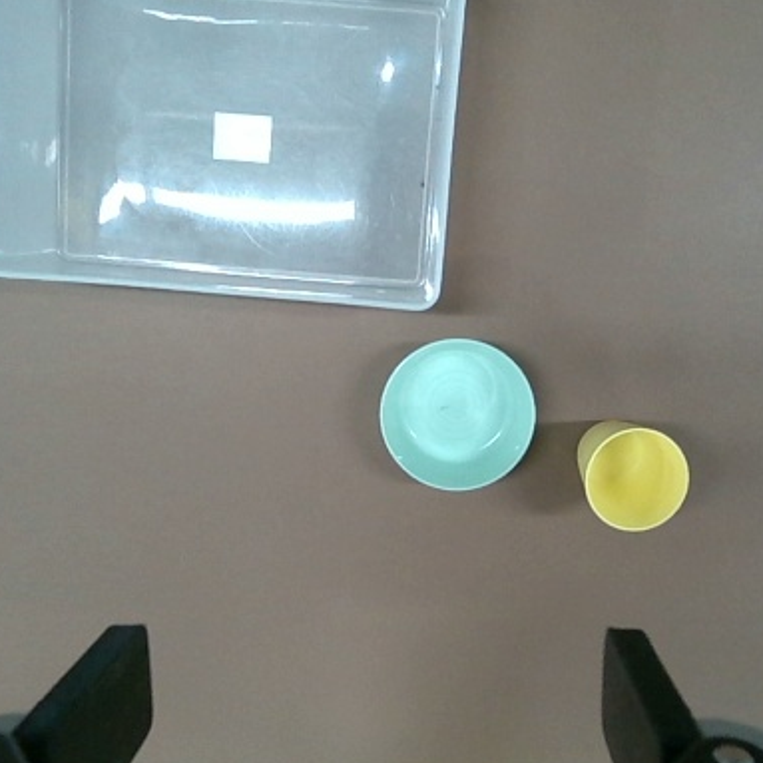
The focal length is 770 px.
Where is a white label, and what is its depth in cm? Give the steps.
Position in the image: (244, 136)
Edges: (214, 136), (270, 139)
Size in the image = √((270 - 214)² + (139 - 136)²) = 56 px
True size ≈ 4.4 cm
Depth = focal length · true size / size in the image = 770 · 4.4 / 56 = 60.5 cm
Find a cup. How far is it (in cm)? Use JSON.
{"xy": [632, 469], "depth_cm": 62.7}
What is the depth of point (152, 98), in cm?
60.0
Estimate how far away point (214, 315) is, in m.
0.627
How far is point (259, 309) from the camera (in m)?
0.627
